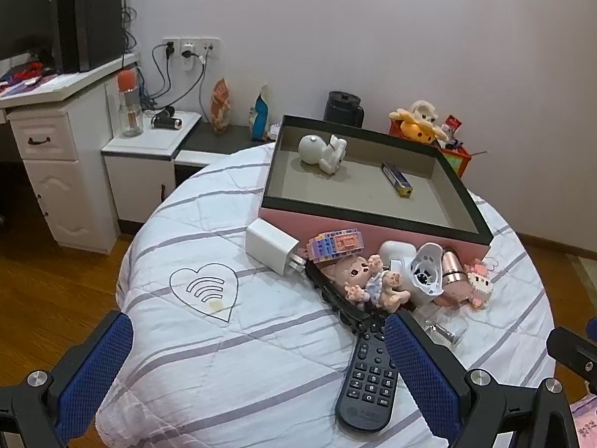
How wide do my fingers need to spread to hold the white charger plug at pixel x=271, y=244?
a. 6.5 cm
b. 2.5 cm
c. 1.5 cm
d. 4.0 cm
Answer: d
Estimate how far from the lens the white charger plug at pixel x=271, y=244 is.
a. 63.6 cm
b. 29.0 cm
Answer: b
